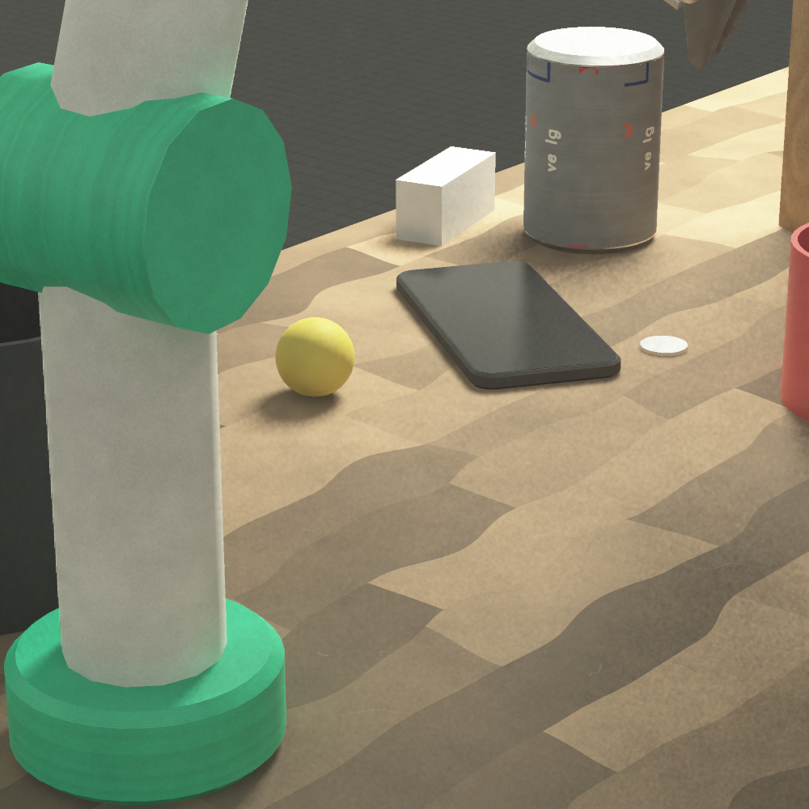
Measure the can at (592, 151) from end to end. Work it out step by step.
Real size ≈ 12.5 cm
Endpoints: (590, 253), (596, 27)
Size in the image = √((596 - 590)² + (253 - 27)²) = 226 px
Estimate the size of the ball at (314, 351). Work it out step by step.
Real size ≈ 3.6 cm
Endpoints: (314, 317), (314, 396)
Size in the image = 396 - 317 = 79 px
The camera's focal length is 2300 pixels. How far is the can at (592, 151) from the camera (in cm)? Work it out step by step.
Depth = focal length × real size / size in the image = 2300 × 12.5 / 226 = 127.2 cm
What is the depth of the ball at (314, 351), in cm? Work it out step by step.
Depth = focal length × real size / size in the image = 2300 × 3.6 / 79 = 104.8 cm
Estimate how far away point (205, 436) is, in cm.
73.1
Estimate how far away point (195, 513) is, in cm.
73.5
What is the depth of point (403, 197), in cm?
126.8
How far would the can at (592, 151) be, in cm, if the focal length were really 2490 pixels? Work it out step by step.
Depth = focal length × real size / size in the image = 2490 × 12.5 / 226 = 137.7 cm
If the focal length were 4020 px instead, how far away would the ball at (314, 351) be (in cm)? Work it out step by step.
Depth = focal length × real size / size in the image = 4020 × 3.6 / 79 = 183.2 cm
